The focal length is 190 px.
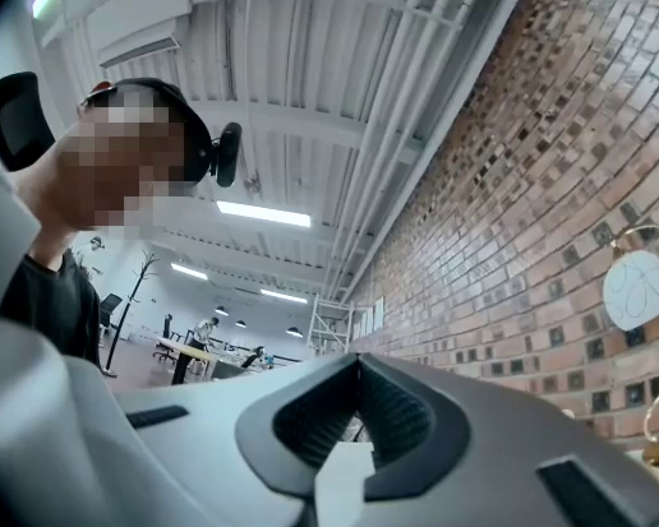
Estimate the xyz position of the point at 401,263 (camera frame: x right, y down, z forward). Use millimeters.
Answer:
(573, 3, 1464)

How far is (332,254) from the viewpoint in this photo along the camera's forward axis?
2.904 metres

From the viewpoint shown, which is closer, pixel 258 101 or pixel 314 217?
pixel 258 101

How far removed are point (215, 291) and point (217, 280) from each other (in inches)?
17.78

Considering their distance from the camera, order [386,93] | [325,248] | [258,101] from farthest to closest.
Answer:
[325,248] > [258,101] > [386,93]

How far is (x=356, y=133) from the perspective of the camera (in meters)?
1.480

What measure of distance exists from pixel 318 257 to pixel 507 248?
347.7 cm

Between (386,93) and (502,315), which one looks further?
(386,93)

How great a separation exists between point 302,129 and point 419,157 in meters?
1.095

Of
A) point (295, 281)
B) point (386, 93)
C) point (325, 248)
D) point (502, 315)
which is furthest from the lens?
point (295, 281)

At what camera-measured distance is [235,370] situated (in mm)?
235

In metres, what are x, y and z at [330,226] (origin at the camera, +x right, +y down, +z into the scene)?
(0.004, -0.583, 3.006)

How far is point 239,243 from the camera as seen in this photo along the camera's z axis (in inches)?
153.82

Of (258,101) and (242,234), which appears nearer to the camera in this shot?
(258,101)

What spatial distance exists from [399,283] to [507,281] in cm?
96.1

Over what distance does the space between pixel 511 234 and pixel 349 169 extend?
1894mm

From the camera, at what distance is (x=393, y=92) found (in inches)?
46.16

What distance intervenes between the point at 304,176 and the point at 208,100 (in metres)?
1.465

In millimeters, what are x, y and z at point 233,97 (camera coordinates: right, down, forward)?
(-1073, -1710, 1561)

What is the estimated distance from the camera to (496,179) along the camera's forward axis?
56.9 cm

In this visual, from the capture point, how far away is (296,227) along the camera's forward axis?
296.5 cm

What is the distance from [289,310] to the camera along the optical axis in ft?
15.340

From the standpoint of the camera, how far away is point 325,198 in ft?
8.308
